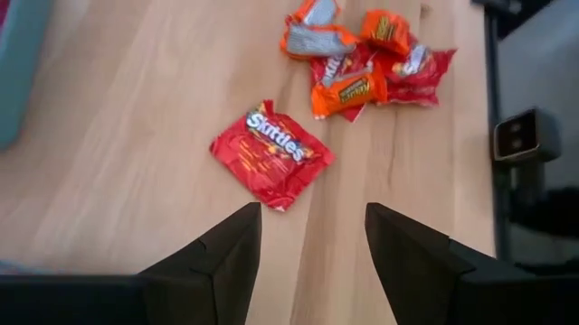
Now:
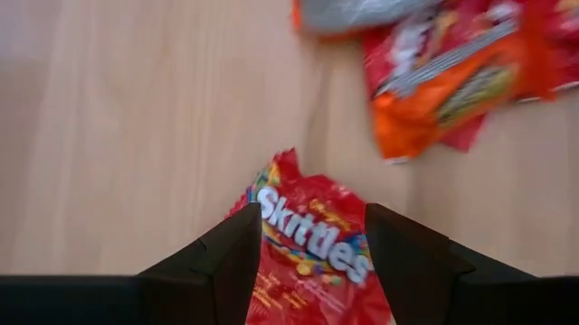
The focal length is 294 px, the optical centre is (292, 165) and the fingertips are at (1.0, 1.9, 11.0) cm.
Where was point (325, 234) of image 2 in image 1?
[284, 137]
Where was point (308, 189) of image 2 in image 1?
[278, 117]
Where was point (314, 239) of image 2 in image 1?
[278, 138]
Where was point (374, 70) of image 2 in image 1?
[316, 74]
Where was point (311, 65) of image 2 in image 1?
[286, 66]
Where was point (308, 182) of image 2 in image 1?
[278, 115]
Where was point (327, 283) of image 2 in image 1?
[282, 158]
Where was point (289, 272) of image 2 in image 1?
[264, 150]
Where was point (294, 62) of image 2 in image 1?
[277, 63]
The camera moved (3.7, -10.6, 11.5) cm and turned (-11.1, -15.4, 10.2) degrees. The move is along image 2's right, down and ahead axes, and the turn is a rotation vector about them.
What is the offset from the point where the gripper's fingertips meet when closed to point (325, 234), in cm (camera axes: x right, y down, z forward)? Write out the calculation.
In image 1: (284, 137)
Lens distortion: small
Corrected for the turn = (284, 137) rotated by (11.1, 15.4, -10.2) degrees = (355, 71)
Shift in y = 71 - 234 = -163 px
Pixels from centre = 71 - 165 = -94 px
Depth = (focal length * move down - pixels from centre * move ahead) / shift = (294 * (-10.6) - (-94) * 11.5) / (-163) = (-3116.4 - (-1081)) / (-163) = -2035.4 / (-163) = 12.5 cm
Right of the camera = (x - centre x) * depth / focal length = (325 - 292) * 12.5 / 294 = 1.4 cm
Down from the camera = (y - centre y) * depth / focal length = (234 - 165) * 12.5 / 294 = 2.9 cm
From the fingertips = (right, down, depth) - fingertips = (1.4, 2.9, 12.5) - (1.0, 1.9, 11.0) = (0.4, 1.0, 1.5) cm
Between the fingers? maybe
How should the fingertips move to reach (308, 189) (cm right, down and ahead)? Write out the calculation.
In image 1: (278, 117)
Lens distortion: small
Corrected for the turn = (278, 117) rotated by (11.1, 15.4, -10.2) degrees = (345, 50)
Shift in y = 50 - 189 = -139 px
Pixels from centre = 50 - 165 = -115 px
Depth = (focal length * move down - pixels from centre * move ahead) / shift = (294 * (-10.6) - (-115) * 11.5) / (-139) = (-3116.4 - (-1322.5)) / (-139) = -1793.9 / (-139) = 12.9 cm
Right of the camera = (x - centre x) * depth / focal length = (308 - 292) * 12.9 / 294 = 0.7 cm
Down from the camera = (y - centre y) * depth / focal length = (189 - 165) * 12.9 / 294 = 1.1 cm
From the fingertips = (right, down, depth) - fingertips = (0.7, 1.1, 12.9) - (1.0, 1.9, 11.0) = (-0.3, -0.8, 1.9) cm
Between the fingers? no
